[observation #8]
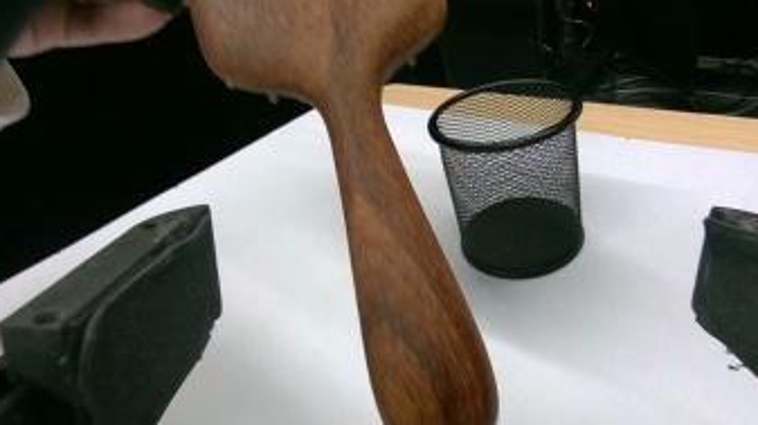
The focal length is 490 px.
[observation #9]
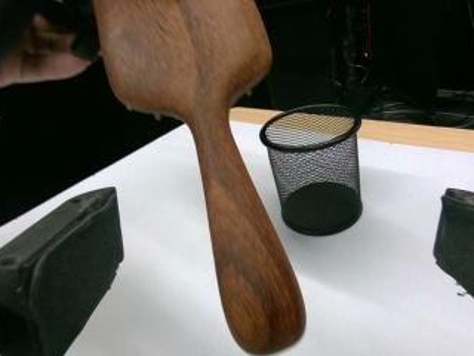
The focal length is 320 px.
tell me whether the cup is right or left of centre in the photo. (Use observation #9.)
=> right
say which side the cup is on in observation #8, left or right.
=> right
